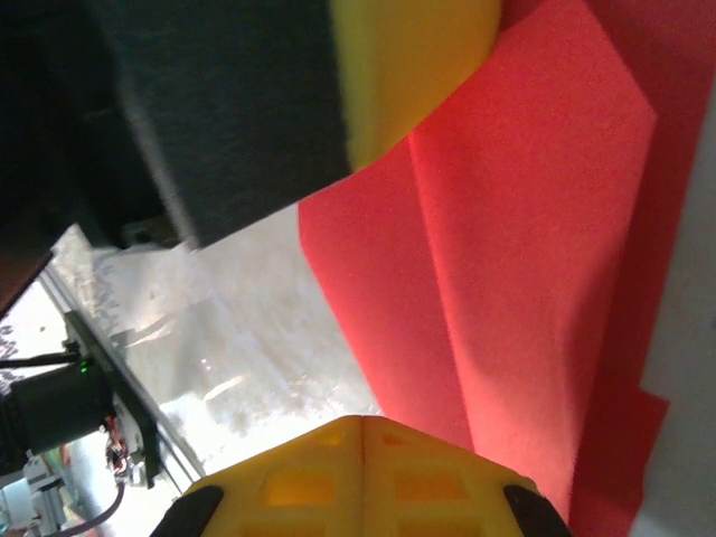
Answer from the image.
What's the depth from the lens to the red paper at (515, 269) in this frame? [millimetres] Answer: Around 92 mm.
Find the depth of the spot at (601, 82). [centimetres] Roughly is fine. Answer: 7 cm.
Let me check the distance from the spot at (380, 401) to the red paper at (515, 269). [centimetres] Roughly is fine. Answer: Around 6 cm, point to point.
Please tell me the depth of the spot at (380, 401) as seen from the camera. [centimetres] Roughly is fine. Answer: Roughly 13 cm from the viewpoint.
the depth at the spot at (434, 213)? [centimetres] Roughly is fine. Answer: It's roughly 10 cm from the lens.
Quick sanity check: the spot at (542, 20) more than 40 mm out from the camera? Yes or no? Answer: yes
